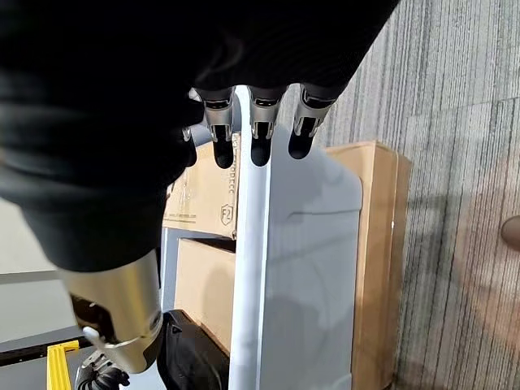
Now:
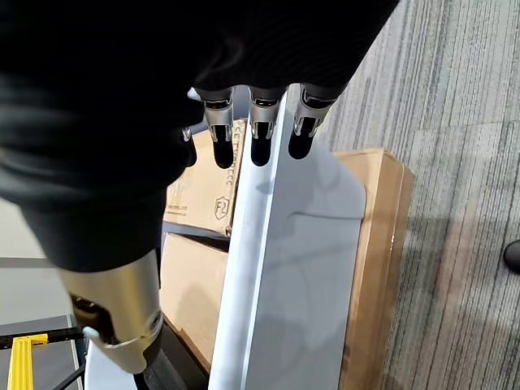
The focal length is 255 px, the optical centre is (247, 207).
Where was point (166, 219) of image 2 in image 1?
[177, 227]
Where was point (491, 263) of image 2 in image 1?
[490, 240]
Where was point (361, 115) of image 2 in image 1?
[354, 106]
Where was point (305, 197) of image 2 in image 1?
[301, 197]
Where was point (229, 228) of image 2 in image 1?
[235, 232]
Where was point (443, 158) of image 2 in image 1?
[437, 141]
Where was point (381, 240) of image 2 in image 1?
[381, 228]
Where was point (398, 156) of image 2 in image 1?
[393, 143]
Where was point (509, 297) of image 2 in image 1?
[509, 272]
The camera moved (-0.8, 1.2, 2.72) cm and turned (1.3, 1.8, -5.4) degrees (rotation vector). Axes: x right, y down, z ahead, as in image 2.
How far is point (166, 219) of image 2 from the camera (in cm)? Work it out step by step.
Match in image 1: (177, 227)
Lens distortion: small
With the camera's turn undone = (177, 227) rotated by (-1.3, -1.8, 5.4) degrees = (166, 226)
Parallax in y = 226 - 219 = 7 px, too small to triangulate
Estimated depth: about 38.7 cm
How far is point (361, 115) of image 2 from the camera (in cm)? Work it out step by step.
Match in image 1: (354, 106)
Lens distortion: small
With the camera's turn undone = (354, 106) rotated by (-1.3, -1.8, 5.4) degrees = (352, 124)
Parallax in x = 352 - 361 = -9 px, too small to triangulate
Estimated depth: about 60.2 cm
